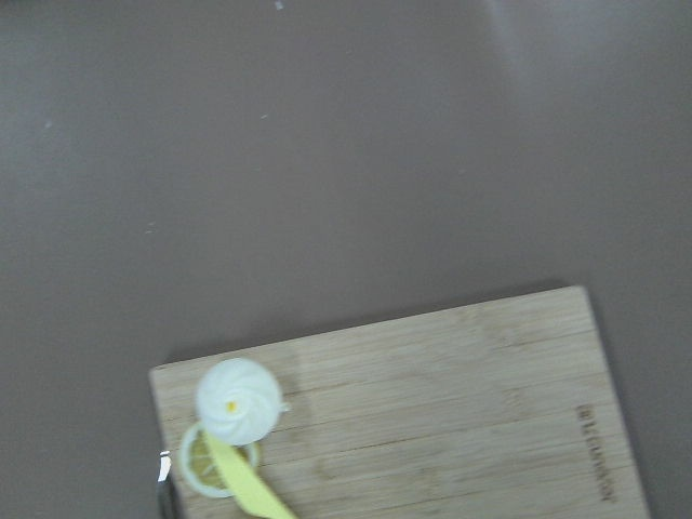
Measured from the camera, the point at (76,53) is 41.9 centimeters away.
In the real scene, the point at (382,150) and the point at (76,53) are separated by 27.0 centimeters, point to point.
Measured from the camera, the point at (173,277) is 39.9 centimeters away.
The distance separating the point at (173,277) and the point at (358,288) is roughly 14.7 centimeters.
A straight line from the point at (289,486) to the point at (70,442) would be 17.8 centimeters long.
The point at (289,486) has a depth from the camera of 36.5 centimeters.
